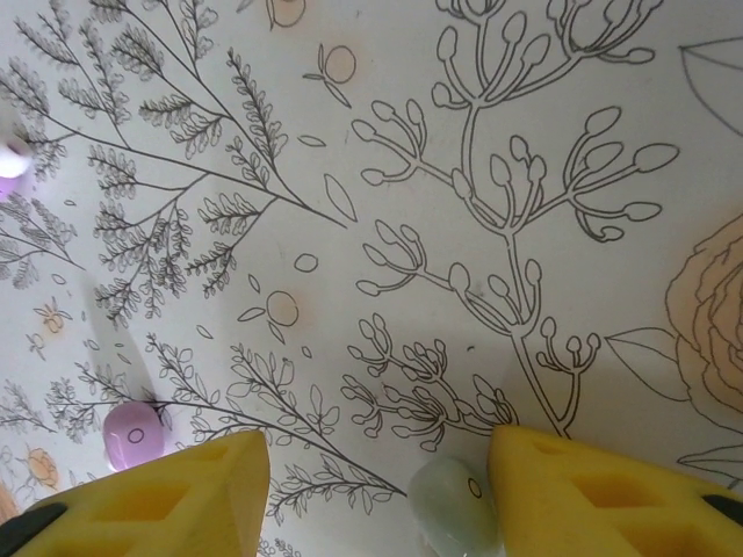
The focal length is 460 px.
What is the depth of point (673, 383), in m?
0.076
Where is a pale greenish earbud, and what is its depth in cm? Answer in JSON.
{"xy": [453, 511], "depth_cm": 9.4}
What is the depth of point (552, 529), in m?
0.065
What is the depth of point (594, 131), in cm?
7.3
